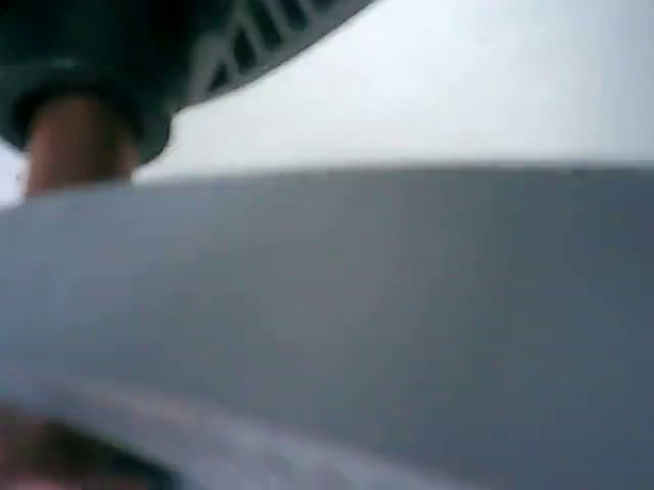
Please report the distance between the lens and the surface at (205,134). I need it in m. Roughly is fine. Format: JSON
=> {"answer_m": 0.41}
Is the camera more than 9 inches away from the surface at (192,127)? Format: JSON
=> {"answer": true}
